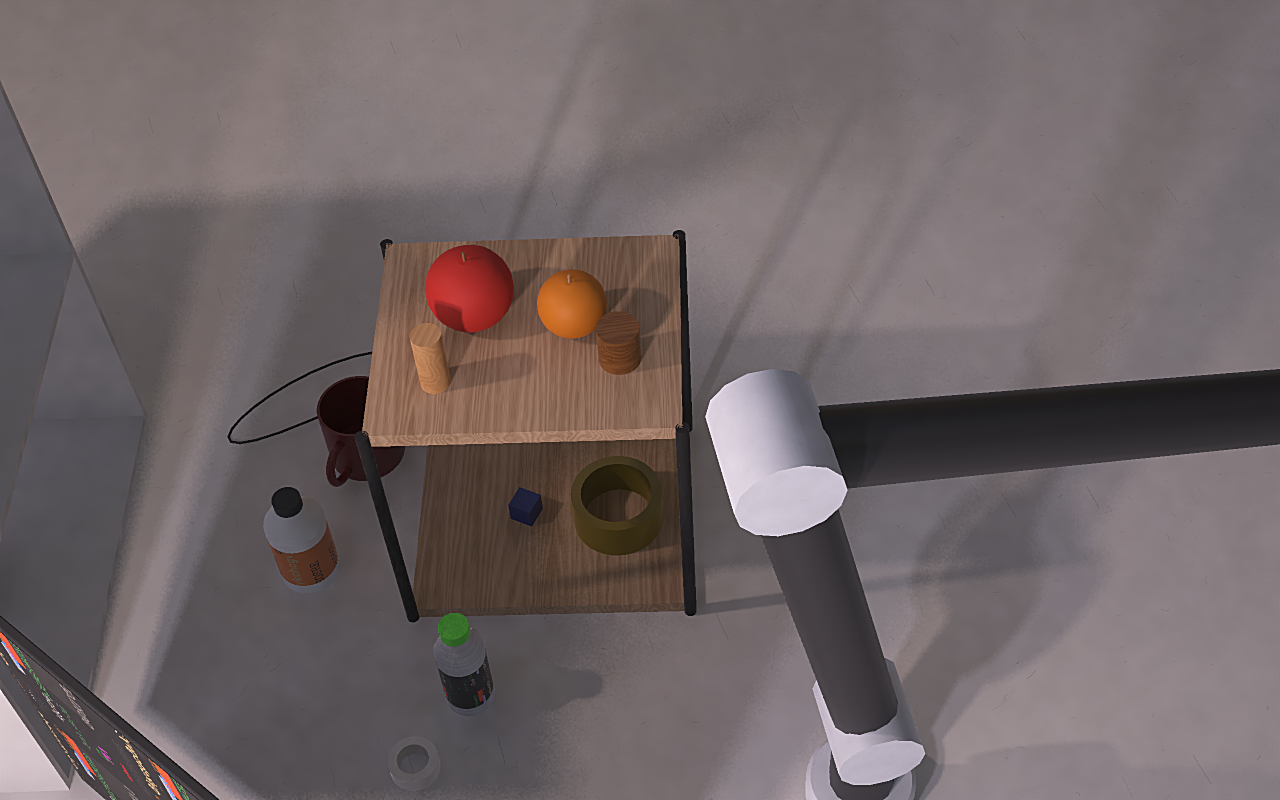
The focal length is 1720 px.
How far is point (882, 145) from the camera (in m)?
2.23
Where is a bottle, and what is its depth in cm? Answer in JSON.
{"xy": [301, 541], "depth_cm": 177.5}
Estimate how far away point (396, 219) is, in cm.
219.2
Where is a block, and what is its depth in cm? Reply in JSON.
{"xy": [525, 506], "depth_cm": 185.1}
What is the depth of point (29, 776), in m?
1.69
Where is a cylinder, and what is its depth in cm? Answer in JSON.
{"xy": [430, 358], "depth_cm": 156.0}
